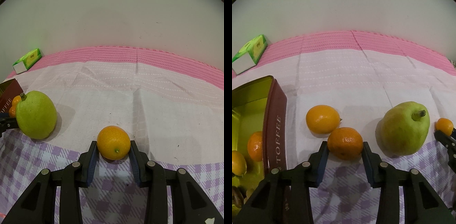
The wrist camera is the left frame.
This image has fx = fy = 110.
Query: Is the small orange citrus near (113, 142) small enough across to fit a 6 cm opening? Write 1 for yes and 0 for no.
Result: 1
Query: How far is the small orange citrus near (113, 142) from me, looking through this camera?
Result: The depth is 9.7 cm.
